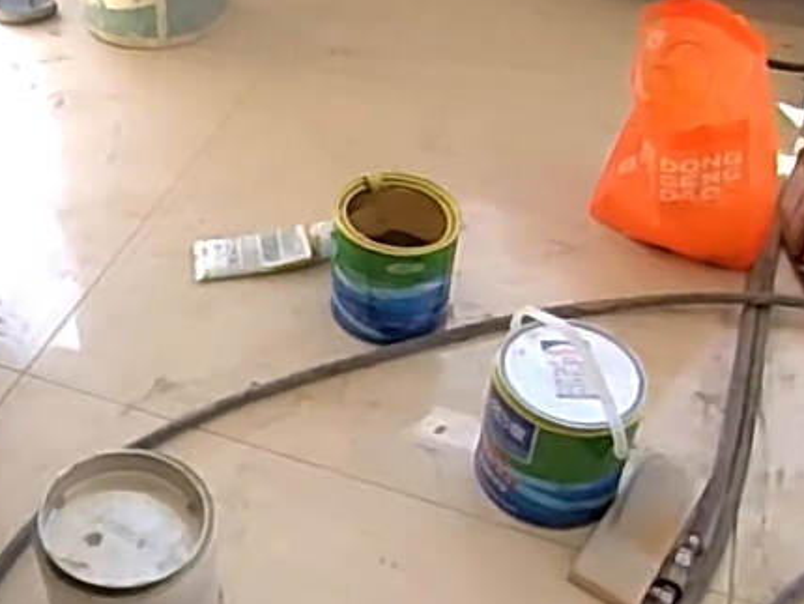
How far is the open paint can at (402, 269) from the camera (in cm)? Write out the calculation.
Opposite edges: (394, 173), (394, 344)
True span ~ 21.2 cm
Span in pixels = 344 - 173 = 171 px
Focal length ~ 1040 px
Depth = focal length * true span / span in pixels = 1040 * 21.2 / 171 = 128.9 cm
